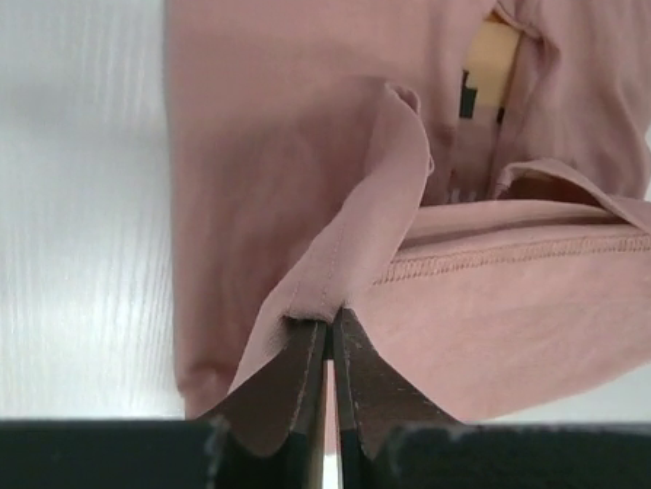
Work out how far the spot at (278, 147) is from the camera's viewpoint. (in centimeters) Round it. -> Looks like 23 centimeters.
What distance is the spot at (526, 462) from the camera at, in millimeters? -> 32 millimeters.
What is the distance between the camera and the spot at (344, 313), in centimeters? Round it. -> Depth: 14 centimeters.
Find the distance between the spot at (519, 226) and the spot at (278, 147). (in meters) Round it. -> I'd say 0.10 meters.
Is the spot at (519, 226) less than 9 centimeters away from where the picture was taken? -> no
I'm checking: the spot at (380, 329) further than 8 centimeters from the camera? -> yes
